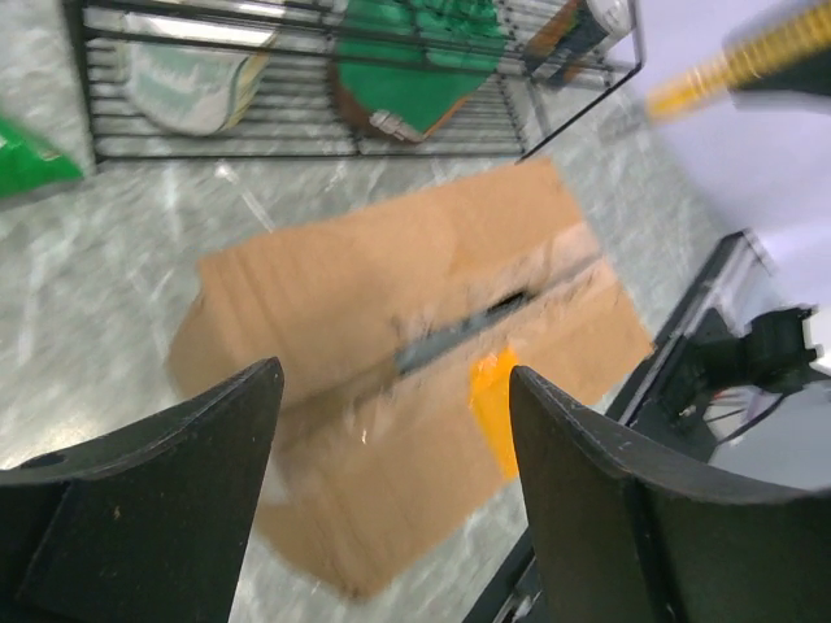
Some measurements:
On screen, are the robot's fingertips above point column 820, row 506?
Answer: yes
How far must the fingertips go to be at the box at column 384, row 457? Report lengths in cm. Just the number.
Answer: 9.2
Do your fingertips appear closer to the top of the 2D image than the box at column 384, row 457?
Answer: yes
